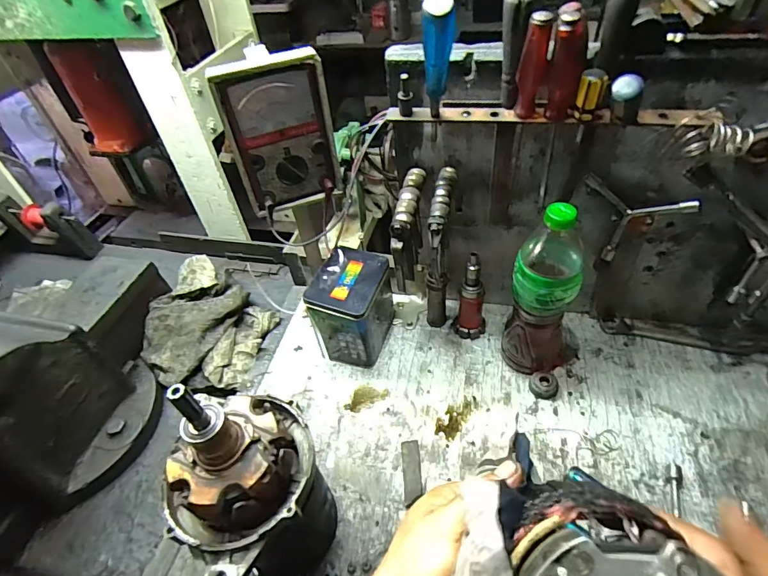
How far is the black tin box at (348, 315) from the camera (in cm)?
66.3
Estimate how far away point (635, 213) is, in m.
0.509
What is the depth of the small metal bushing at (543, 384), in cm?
60.3
